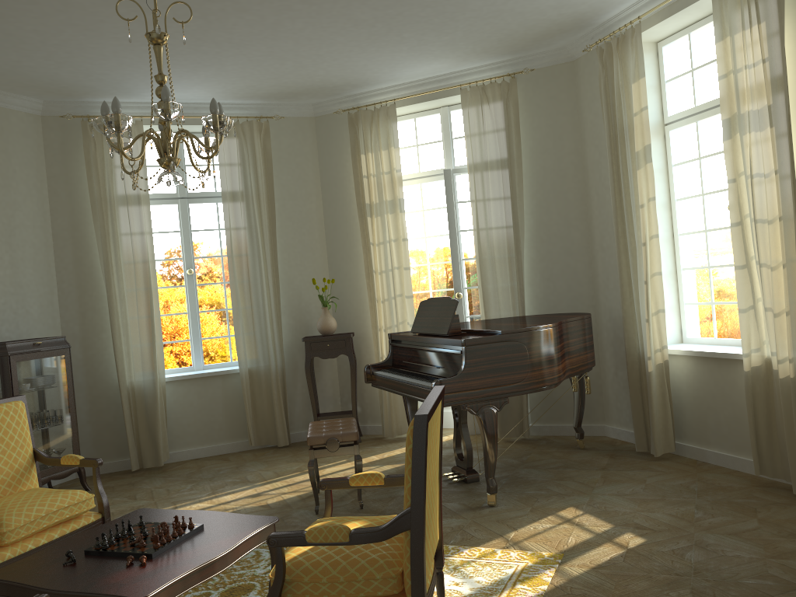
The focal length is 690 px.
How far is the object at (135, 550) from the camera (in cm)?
310.1
